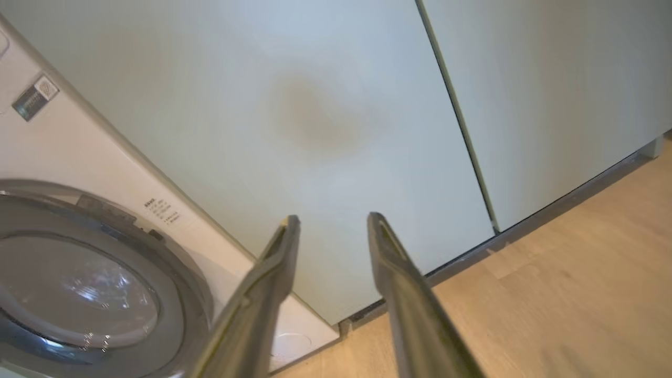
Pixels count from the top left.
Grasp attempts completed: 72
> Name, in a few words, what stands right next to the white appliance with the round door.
A pale cabinet panel.
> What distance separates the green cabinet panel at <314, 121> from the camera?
36.4 centimetres
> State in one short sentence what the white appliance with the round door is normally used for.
It is normally used for washing clothes.
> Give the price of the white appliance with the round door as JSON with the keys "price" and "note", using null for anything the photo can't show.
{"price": null, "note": "The price can't be told from the photo."}
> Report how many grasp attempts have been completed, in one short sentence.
72 grasp attempts have been completed.
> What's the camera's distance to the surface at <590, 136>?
46.3 centimetres
